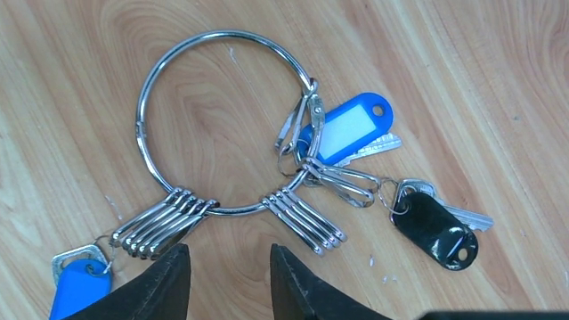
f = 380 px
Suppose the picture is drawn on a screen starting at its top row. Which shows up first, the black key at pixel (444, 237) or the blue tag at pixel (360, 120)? the blue tag
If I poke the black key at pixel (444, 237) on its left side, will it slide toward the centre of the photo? no
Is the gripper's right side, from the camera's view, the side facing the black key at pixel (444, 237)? yes
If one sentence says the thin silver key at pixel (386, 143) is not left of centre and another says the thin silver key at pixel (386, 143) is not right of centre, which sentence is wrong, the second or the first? the second
